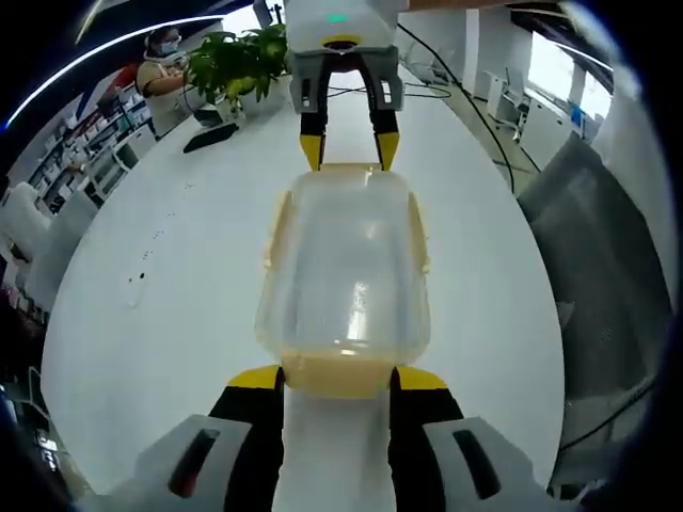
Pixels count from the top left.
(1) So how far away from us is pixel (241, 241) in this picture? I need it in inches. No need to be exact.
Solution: 10 inches.
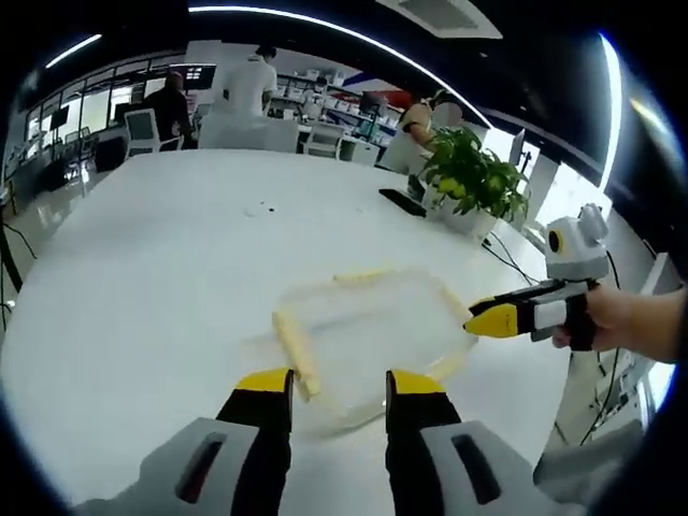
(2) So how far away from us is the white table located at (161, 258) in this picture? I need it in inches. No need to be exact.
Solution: 9 inches.
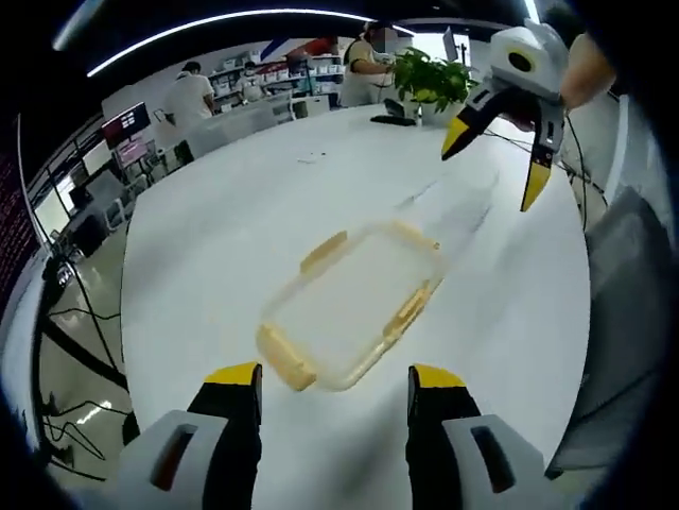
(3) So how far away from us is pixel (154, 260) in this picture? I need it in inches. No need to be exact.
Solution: 11 inches.
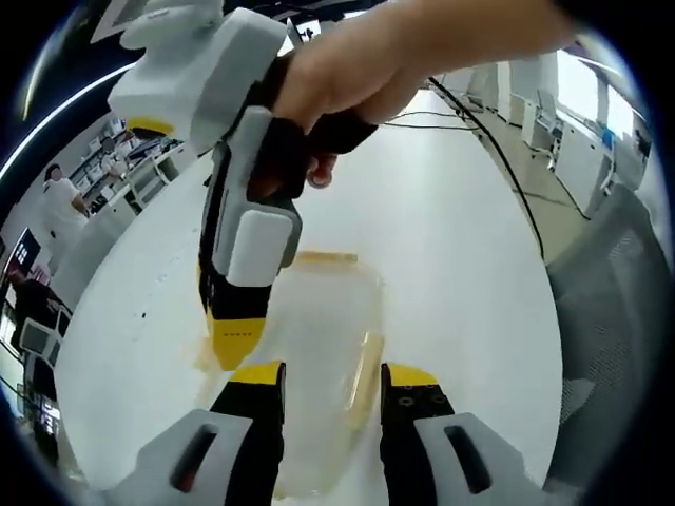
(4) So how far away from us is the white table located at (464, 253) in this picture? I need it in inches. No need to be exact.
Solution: 9 inches.
